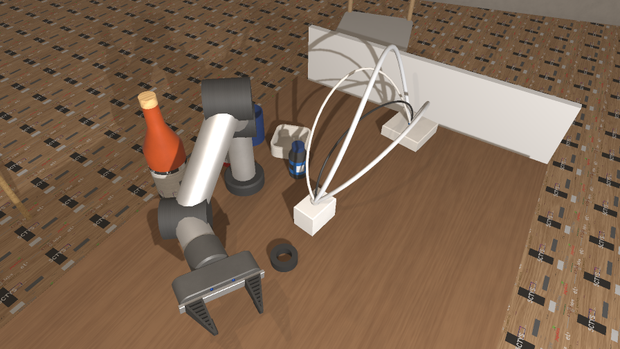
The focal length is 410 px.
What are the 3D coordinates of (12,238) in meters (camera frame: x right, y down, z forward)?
(-1.392, 0.300, 1.899)

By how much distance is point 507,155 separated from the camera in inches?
41.98

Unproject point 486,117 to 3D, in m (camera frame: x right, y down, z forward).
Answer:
(0.499, -0.162, 1.148)

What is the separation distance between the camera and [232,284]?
0.604 metres

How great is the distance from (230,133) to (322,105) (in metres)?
0.257

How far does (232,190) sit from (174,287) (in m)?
0.375

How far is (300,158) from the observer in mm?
946

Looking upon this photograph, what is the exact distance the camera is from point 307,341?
716 millimetres

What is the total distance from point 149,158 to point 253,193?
25.8 centimetres

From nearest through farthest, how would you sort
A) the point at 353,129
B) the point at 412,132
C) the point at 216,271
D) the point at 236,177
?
1. the point at 216,271
2. the point at 353,129
3. the point at 236,177
4. the point at 412,132

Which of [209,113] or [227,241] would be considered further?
[227,241]

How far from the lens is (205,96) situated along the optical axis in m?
0.643

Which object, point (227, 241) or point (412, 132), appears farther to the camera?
point (412, 132)

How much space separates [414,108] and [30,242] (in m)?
1.820

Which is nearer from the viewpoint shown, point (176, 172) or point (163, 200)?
point (163, 200)

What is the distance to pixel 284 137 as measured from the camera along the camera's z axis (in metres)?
1.096

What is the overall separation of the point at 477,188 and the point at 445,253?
8.65 inches

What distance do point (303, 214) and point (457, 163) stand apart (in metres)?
0.453

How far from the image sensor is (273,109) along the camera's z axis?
3.900 feet

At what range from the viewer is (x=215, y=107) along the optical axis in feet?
2.130

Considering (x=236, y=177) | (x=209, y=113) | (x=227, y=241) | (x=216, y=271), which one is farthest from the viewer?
(x=236, y=177)

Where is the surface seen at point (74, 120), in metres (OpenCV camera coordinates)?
(-1.462, -0.333, 2.516)

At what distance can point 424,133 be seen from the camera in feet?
3.515
